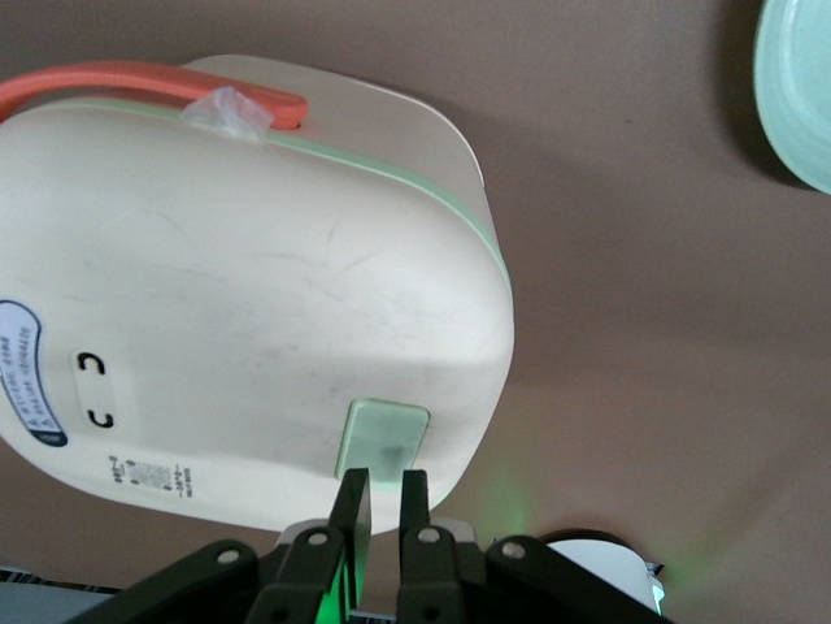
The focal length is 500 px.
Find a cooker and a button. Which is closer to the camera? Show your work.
Cooker: pixel (248, 287), depth ≈ 13.7 cm
Button: pixel (382, 440), depth ≈ 16.6 cm
Comparison: 13.7 < 16.6
Closer: cooker
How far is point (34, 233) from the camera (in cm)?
13.1
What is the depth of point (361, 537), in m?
0.134
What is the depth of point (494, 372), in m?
0.159
